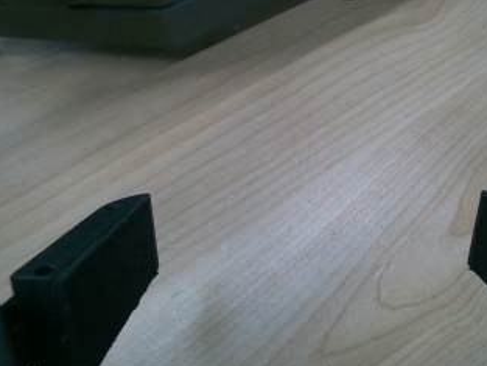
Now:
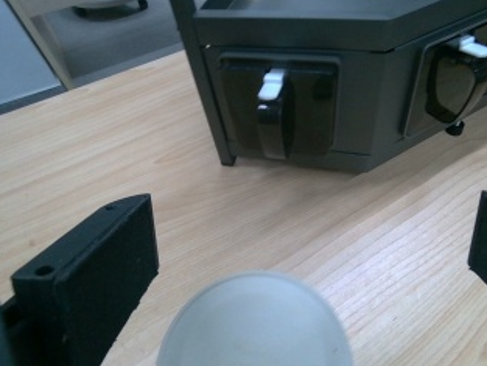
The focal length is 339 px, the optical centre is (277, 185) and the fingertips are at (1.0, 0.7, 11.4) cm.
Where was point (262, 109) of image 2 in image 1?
out of view
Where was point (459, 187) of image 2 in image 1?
[339, 72]
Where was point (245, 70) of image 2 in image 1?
out of view
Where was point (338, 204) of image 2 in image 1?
[135, 107]
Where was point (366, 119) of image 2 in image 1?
out of view
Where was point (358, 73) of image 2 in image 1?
out of view
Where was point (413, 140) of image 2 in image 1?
[267, 2]
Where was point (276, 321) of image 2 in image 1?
out of view
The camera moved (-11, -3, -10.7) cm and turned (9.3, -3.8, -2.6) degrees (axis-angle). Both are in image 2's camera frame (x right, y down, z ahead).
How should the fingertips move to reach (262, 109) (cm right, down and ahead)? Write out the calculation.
In image 1: out of view, so can't triangulate
Depth: about 21.1 cm
Right of the camera = (x - centre x) * depth / focal length = (262 - 277) * 21.1 / 339 = -0.9 cm
Down from the camera = (y - centre y) * depth / focal length = (109 - 185) * 21.1 / 339 = -4.7 cm
Offset = (right, down, depth) - fingertips = (-0.9, -4.7, 21.1) - (1.0, 0.7, 11.4) = (-1.9, -5.4, 9.7) cm
Would closing now pinch that exact spot? no
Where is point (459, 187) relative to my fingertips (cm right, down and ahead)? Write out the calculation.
In image 1: (339, 72)
Lens distortion: small
Without the rotation = (339, 72) rotated by (-9.3, 3.8, 2.6) degrees = (363, 133)
Disparity in x = 363 - 459 = -96 px
Pixels from centre = 363 - 277 = 86 px
Depth = (focal length * move right - pixels from centre * move ahead) / disparity = (339 * (-11) - 86 * (-10.7)) / (-96) = (-3729 - (-920.2)) / (-96) = -2808.8 / (-96) = 29.3 cm
Right of the camera: about 15.9 cm
Down from the camera: about 0.2 cm
Offset = (right, down, depth) - fingertips = (15.9, 0.2, 29.3) - (1.0, 0.7, 11.4) = (14.9, -0.5, 17.9) cm
Would closing now pinch that exact spot? no
